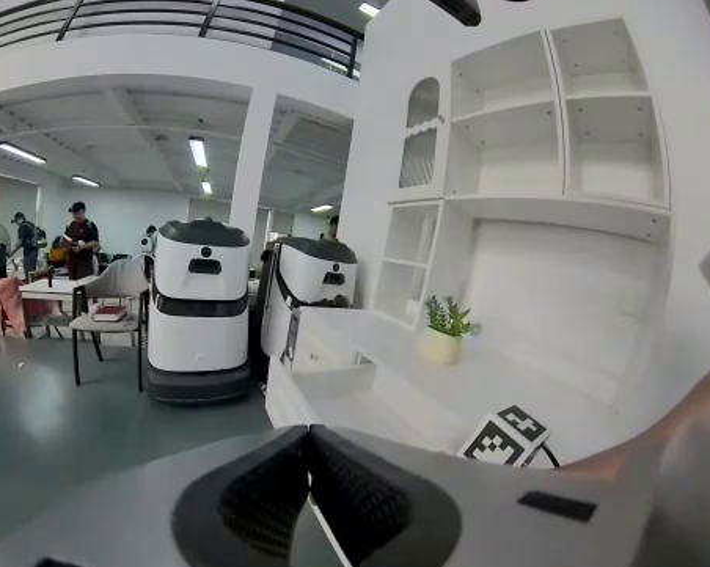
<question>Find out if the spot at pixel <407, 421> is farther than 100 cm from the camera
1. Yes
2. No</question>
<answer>2. No</answer>
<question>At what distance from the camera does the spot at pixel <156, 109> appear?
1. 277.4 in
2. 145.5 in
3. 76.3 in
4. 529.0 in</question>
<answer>3. 76.3 in</answer>
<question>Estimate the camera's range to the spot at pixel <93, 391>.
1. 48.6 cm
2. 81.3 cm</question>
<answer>2. 81.3 cm</answer>
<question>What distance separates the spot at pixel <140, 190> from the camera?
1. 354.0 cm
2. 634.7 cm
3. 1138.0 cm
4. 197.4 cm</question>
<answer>1. 354.0 cm</answer>
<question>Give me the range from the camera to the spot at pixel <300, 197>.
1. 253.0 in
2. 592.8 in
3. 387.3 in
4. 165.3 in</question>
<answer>4. 165.3 in</answer>
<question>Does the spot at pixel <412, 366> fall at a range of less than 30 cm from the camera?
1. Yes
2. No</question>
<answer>2. No</answer>
